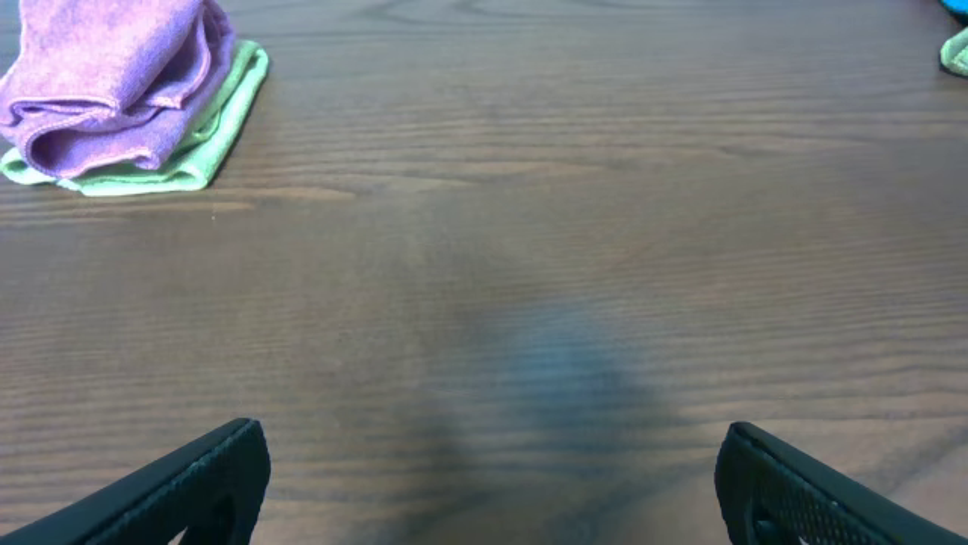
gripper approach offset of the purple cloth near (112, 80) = 20.5 cm.
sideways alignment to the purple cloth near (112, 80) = 19.8 cm left.
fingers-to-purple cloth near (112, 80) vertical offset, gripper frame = 5.0 cm up.
